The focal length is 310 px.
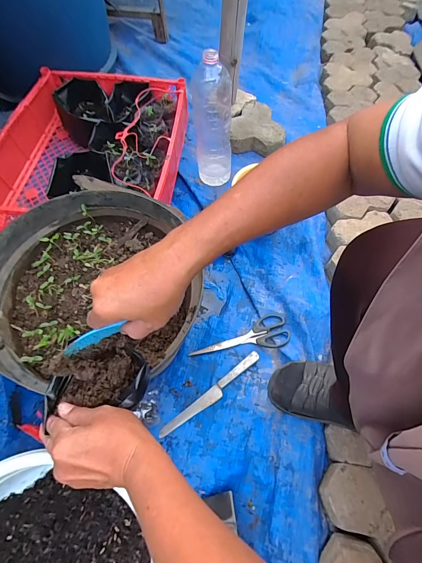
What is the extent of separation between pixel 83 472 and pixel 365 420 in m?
0.265

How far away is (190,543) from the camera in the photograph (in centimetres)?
20.8

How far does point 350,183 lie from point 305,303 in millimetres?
383

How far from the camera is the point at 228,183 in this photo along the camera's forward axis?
862mm

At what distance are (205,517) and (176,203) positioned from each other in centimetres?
70.8

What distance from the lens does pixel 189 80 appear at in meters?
1.083

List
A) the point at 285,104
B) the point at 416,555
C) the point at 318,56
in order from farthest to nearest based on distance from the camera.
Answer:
the point at 318,56 > the point at 285,104 > the point at 416,555

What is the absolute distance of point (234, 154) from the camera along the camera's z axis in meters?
0.897

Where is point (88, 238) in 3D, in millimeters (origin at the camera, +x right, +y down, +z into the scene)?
(-213, -77, 566)

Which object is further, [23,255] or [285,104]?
[285,104]

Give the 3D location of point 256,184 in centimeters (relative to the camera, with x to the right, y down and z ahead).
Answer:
(4.2, -8.9, 28.0)

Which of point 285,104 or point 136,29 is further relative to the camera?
point 136,29

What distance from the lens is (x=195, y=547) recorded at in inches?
8.08

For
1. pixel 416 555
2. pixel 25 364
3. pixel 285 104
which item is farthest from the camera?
pixel 285 104

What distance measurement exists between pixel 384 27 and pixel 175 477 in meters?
1.691

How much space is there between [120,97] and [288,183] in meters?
0.870

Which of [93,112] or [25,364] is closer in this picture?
[25,364]

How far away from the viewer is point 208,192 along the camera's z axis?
846 millimetres

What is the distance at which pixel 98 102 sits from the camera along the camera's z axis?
94.1cm

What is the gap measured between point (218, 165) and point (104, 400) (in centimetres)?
64.5

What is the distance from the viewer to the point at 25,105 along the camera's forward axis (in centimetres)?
84.6

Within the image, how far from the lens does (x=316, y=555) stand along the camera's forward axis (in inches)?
19.27

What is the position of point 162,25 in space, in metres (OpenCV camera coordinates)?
(-0.179, -0.953, 1.129)
